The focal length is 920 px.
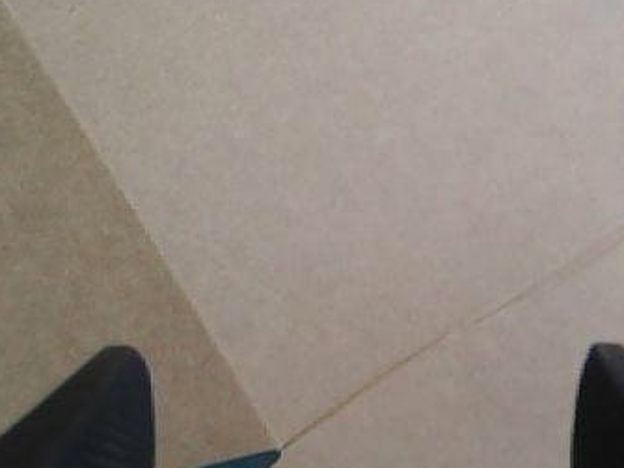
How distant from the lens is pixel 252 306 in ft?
0.93

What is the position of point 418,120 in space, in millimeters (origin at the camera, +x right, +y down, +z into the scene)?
(33, -35, 279)

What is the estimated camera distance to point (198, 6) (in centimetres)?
29.8

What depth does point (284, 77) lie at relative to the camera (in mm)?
289

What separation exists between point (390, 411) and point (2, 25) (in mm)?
179

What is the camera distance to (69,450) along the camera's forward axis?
0.311 feet

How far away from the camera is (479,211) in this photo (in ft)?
0.89

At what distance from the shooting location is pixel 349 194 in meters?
0.28

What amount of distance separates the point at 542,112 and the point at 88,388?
19.8 centimetres

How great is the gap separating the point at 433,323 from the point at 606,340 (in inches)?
1.93

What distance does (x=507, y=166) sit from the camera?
0.894ft

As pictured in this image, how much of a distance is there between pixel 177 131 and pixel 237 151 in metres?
0.02

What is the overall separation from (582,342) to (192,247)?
12.0 cm

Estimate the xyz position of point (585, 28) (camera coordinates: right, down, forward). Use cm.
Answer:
(8.3, -6.2, 27.2)

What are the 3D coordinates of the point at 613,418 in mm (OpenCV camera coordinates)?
(34, 21, 105)

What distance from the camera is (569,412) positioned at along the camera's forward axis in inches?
10.32

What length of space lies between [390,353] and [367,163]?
5.8 centimetres

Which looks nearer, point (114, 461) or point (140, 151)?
point (114, 461)

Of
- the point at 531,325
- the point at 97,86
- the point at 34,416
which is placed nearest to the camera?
the point at 34,416

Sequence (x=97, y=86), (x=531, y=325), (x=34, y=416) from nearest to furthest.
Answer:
(x=34, y=416)
(x=531, y=325)
(x=97, y=86)

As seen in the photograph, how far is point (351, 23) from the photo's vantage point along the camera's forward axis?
0.29 m

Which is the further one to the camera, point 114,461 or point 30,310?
point 30,310

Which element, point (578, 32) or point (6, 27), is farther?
point (6, 27)
